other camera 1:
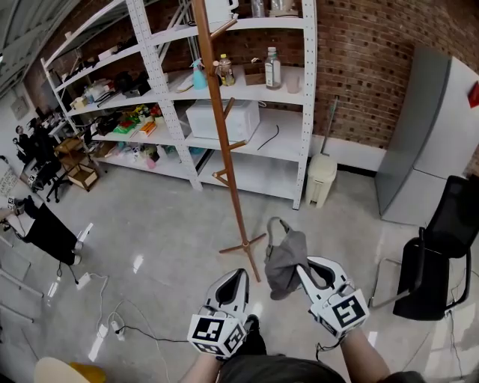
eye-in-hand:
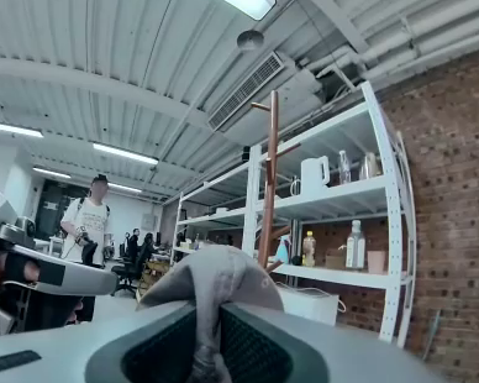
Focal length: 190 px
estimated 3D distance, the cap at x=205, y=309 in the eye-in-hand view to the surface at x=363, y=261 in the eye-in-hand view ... 0.96 m
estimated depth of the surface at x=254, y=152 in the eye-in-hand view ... 1.64 m
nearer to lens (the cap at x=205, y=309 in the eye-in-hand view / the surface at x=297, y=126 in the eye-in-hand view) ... the cap at x=205, y=309 in the eye-in-hand view
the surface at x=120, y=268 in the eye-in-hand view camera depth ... 2.69 m
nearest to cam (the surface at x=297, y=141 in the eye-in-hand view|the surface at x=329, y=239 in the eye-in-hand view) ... the surface at x=297, y=141 in the eye-in-hand view
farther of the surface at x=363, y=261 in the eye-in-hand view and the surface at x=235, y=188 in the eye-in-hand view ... the surface at x=235, y=188 in the eye-in-hand view
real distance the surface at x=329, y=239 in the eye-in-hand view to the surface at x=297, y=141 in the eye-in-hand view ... 0.87 m
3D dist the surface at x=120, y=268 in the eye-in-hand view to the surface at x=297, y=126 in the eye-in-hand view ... 3.49 m
